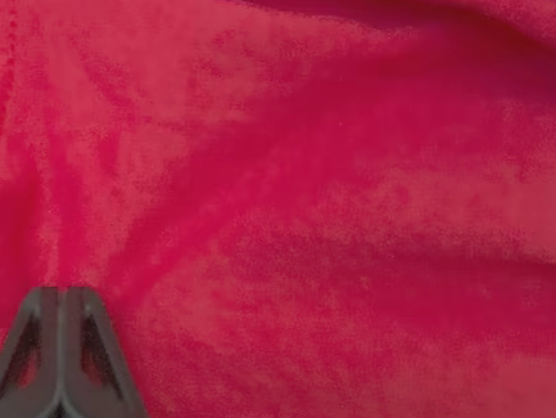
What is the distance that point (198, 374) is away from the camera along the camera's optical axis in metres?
0.10

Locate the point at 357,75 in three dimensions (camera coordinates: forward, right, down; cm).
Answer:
(12.3, 1.3, -2.4)

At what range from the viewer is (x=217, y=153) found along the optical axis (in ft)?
0.37

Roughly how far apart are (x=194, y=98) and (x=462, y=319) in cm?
5.6

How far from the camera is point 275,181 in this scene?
11.6 centimetres

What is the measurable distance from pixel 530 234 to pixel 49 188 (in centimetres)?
7.9

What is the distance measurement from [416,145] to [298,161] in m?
0.02

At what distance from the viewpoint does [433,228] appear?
11.7cm

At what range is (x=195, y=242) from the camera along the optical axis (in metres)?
0.11

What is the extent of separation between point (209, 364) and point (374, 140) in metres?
0.05

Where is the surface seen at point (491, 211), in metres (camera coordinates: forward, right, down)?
(0.120, 0.033, 0.001)

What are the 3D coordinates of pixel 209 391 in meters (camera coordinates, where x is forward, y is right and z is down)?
(0.098, -0.010, 0.028)

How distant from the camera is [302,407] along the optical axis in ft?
0.33

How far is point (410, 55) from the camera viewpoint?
127mm

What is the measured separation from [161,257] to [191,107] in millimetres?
26

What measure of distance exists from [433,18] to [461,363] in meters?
0.06

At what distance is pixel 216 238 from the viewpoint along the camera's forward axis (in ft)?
0.36

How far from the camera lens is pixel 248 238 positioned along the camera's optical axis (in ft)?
0.36
